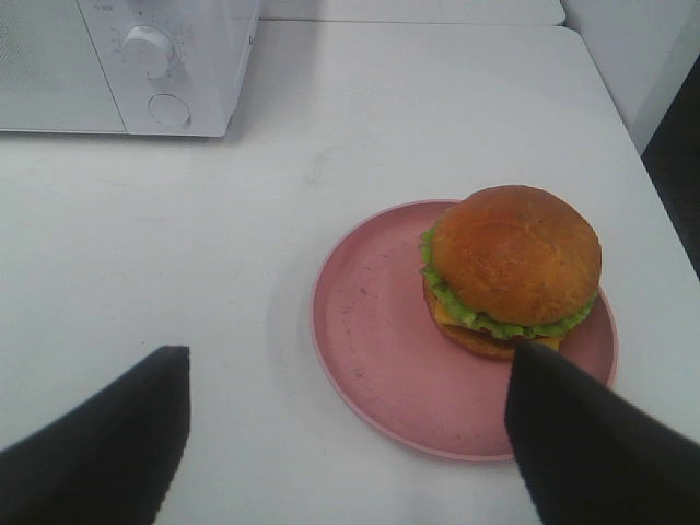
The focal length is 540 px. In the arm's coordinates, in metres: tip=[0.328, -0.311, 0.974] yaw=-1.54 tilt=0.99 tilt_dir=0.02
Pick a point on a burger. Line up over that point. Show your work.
Burger: pixel (514, 268)
Spot straight below the gripper: below the picture
Error right in the picture ~ 0.103 m
Error up in the picture ~ 0.130 m
Picture right, in the arm's axes = (cos(yaw), sin(yaw)) = (cos(-1.54), sin(-1.54)) = (0.031, -1.000)
Picture up, in the arm's axes = (-sin(yaw), cos(yaw)) = (1.000, 0.031)
Move = error right * picture right + error up * picture up = 0.103 * (0.031, -1.000) + 0.130 * (1.000, 0.031) = (0.133, -0.099) m
Target = tip + move = (0.328, -0.311) + (0.133, -0.099) = (0.461, -0.410) m
Length of the move = sqrt(0.133**2 + (-0.099)**2) = 0.166 m
Lined up already (within 0.02 m)? 0.166 >= 0.02, so no
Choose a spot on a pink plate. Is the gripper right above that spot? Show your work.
Pink plate: pixel (377, 340)
Spot straight below the gripper: below the picture
Error right in the picture ~ 0.029 m
Error up in the picture ~ 0.126 m
Picture right, in the arm's axes = (cos(yaw), sin(yaw)) = (cos(-1.54), sin(-1.54)) = (0.031, -1.000)
Picture up, in the arm's axes = (-sin(yaw), cos(yaw)) = (1.000, 0.031)
Move = error right * picture right + error up * picture up = 0.029 * (0.031, -1.000) + 0.126 * (1.000, 0.031) = (0.127, -0.025) m
Target = tip + move = (0.328, -0.311) + (0.127, -0.025) = (0.455, -0.336) m
Length of the move = sqrt(0.127**2 + (-0.025)**2) = 0.129 m
Lined up (within 0.02 m)? 0.129 >= 0.02, so no
